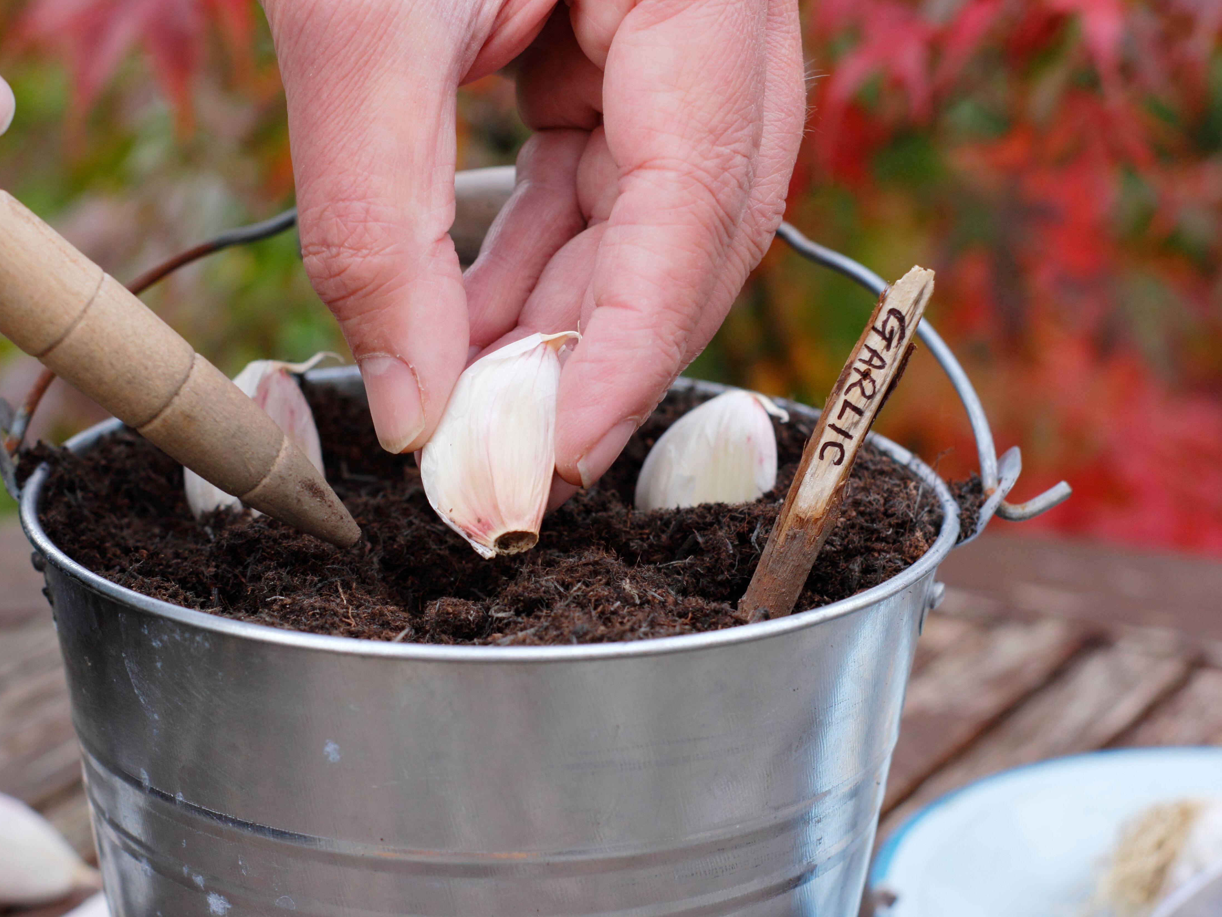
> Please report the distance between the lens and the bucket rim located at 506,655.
0.227 m
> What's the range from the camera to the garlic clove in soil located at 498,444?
0.272 m
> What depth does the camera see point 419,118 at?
0.266 m
